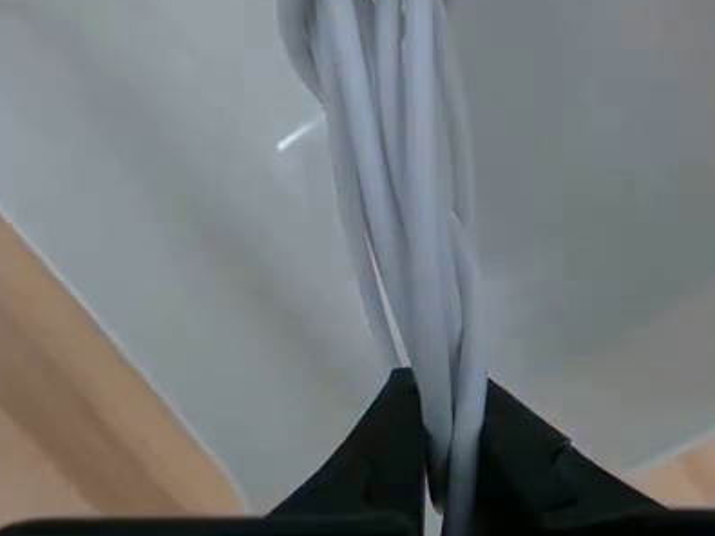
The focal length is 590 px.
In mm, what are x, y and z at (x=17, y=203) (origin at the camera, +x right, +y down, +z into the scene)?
(-101, -19, 180)

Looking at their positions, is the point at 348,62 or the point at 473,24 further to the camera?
the point at 473,24

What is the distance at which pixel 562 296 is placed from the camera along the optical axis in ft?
0.56

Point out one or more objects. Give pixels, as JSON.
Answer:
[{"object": "white USB-C cable", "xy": [393, 178]}]

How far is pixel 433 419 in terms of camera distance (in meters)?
0.09

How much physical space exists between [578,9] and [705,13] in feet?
0.10

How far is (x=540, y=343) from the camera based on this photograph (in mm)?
176

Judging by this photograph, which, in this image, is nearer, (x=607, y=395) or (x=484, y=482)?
(x=484, y=482)

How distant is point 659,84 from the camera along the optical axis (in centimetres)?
15.3

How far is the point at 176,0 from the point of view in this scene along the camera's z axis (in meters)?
0.16

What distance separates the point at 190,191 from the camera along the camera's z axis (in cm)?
17.2

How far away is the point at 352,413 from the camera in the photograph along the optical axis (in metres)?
0.18

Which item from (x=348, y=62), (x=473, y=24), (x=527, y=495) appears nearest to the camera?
(x=527, y=495)

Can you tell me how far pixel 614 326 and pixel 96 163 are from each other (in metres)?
0.16

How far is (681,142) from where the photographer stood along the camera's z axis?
0.16m

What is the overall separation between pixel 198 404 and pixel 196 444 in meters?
0.01

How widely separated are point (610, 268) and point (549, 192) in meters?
0.03

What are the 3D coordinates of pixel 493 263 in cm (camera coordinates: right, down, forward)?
(4.0, -0.1, 17.1)
